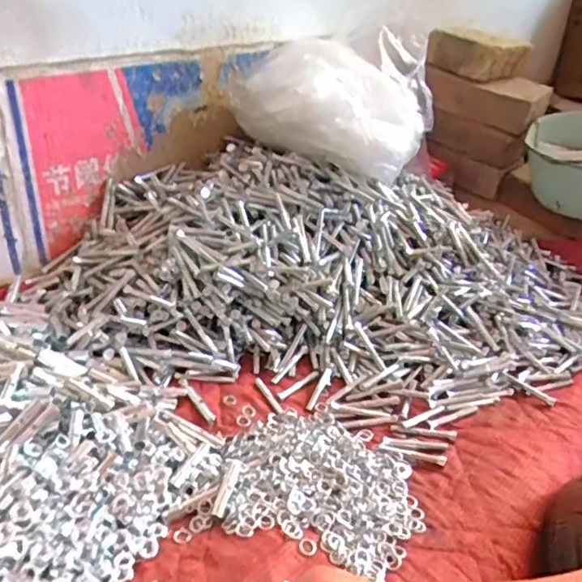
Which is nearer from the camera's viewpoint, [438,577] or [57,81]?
[438,577]

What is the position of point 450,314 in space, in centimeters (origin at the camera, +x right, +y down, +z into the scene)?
(17.7, 2.7, 62.4)

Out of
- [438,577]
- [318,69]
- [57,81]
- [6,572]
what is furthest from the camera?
[318,69]

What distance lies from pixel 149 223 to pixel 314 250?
0.579 feet

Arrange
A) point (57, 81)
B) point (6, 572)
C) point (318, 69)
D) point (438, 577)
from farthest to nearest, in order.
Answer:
point (318, 69) > point (57, 81) > point (438, 577) > point (6, 572)

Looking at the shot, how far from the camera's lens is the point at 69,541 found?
0.37 meters

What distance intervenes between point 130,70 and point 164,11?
0.07m

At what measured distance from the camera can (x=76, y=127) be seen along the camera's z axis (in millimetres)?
570

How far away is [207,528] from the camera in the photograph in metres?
0.41

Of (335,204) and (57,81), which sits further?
(335,204)

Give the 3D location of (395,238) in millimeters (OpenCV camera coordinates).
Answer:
(121, -61, 656)

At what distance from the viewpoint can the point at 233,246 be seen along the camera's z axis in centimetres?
57.5

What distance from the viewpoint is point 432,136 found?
2.893 ft

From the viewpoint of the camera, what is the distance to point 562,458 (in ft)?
1.62

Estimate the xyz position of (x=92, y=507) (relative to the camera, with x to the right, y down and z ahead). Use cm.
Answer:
(-14.0, 15.2, 39.5)

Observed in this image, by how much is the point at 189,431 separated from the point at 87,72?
14.30 inches

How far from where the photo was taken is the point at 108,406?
480mm

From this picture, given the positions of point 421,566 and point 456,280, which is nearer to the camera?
point 421,566

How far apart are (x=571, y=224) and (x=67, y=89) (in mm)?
656

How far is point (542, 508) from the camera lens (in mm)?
442

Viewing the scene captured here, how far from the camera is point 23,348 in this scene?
19.15 inches

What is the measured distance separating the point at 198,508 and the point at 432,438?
8.43 inches

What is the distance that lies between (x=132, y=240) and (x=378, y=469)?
0.33 m
